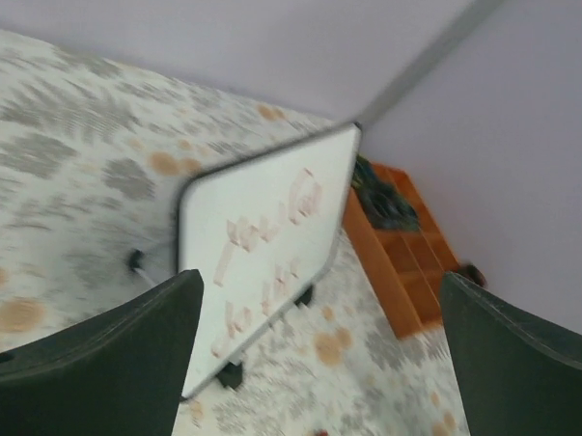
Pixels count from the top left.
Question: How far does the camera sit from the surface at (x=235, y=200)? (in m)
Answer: 0.317 metres

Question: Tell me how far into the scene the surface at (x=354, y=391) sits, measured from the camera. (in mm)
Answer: 515 millimetres

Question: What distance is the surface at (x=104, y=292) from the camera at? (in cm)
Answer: 40.0 centimetres

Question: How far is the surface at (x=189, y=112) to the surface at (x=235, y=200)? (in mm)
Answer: 369 millimetres

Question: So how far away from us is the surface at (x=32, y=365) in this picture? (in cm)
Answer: 7.1 centimetres

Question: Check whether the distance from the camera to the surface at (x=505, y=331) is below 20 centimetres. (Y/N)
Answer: Y

